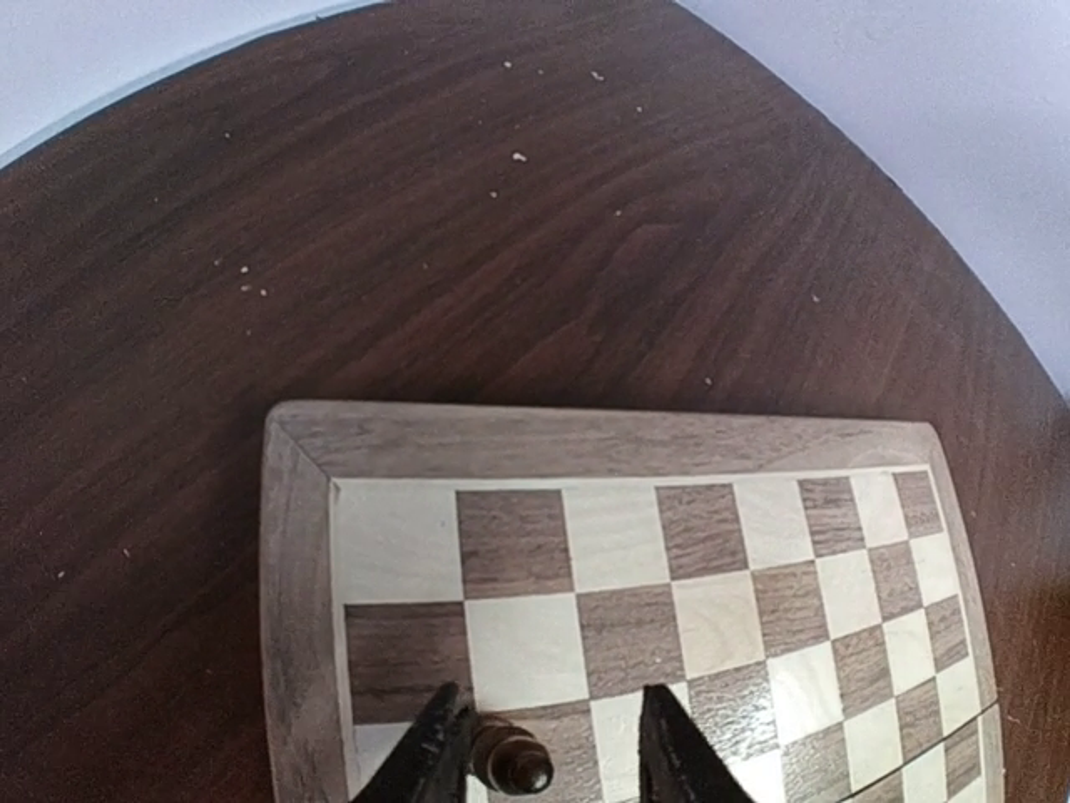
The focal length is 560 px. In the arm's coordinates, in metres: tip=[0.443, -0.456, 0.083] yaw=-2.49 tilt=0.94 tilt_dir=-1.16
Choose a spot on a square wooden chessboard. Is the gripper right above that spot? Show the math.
Square wooden chessboard: pixel (555, 561)
Spot straight below the gripper: (502, 700)
Gap right in the image ≈ 0.014 m
Gap up in the image ≈ 0.037 m
Image right, in the arm's axes = (cos(yaw), sin(yaw)) = (cos(-2.49), sin(-2.49)) = (-0.795, -0.606)
Image up, in the arm's axes = (-sin(yaw), cos(yaw)) = (0.606, -0.795)
Move = gap right × image right + gap up × image up = 0.014 × (-0.795, -0.606) + 0.037 × (0.606, -0.795) = (0.011, -0.038) m
Target = tip + move = (0.443, -0.456) + (0.011, -0.038) = (0.454, -0.494) m
Length of the move = √(0.011² + (-0.038)²) = 0.040 m
Lined up (within 0.02 m)? 0.040 ≥ 0.02, so no
